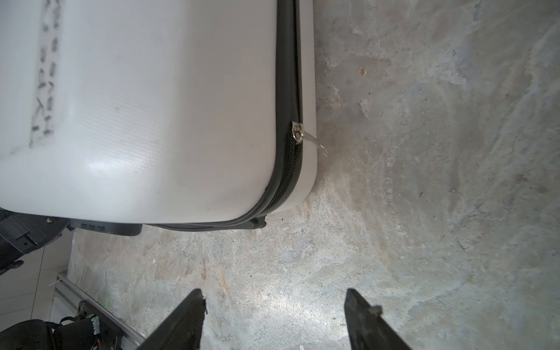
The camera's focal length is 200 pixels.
> What's the depth to the surface at column 254, row 294 in inches?
10.4 inches.
> Of the surface at column 398, row 307 and the surface at column 102, row 251, which has the smaller depth?
The surface at column 398, row 307.
> Kindly provide the distance between the surface at column 410, row 58 and the surface at column 127, row 66. Measure in inches.
10.0 inches.
> What is the depth value of the surface at column 77, row 328 in inches?
16.1 inches.
> Determine whether the surface at column 410, row 58 or the surface at column 127, row 66 is closer to the camera.
The surface at column 127, row 66.
> distance camera the surface at column 355, row 279
Measure in inches.
8.1 inches.
> So how far is the surface at column 102, row 251 from the surface at column 398, row 307 in inches?
24.5 inches.
> Please compute the straight-line distance between the surface at column 355, row 279 and the surface at column 77, row 328. Measure in inches.
22.3 inches.
